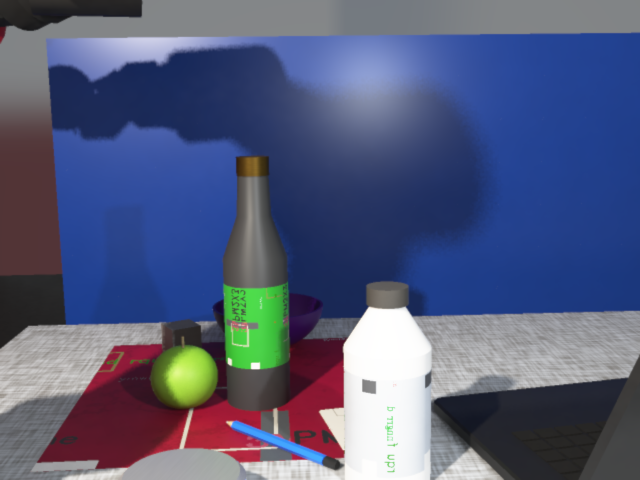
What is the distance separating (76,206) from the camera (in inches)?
46.03

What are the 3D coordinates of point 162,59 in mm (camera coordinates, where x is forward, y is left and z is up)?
(1139, 237, 272)

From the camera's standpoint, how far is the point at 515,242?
120.8 centimetres

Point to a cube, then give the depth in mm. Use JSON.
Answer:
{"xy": [179, 330], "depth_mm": 843}

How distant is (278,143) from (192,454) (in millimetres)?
706

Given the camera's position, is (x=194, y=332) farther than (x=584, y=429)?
Yes

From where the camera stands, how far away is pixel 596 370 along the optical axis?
2.597 feet

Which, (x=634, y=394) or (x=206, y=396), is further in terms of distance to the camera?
(x=206, y=396)

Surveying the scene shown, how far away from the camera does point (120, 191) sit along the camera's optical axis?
1168mm

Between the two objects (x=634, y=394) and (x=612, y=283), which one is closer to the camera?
(x=634, y=394)

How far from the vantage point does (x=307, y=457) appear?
591mm

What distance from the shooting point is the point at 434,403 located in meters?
0.682

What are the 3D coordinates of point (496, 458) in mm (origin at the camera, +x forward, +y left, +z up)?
(567, -132, -164)

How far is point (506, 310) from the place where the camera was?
122.5 cm

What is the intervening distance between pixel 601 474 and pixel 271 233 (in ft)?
1.148

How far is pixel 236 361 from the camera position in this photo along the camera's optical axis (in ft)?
2.274

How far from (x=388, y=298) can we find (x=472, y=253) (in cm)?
70.8

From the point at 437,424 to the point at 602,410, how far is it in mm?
143
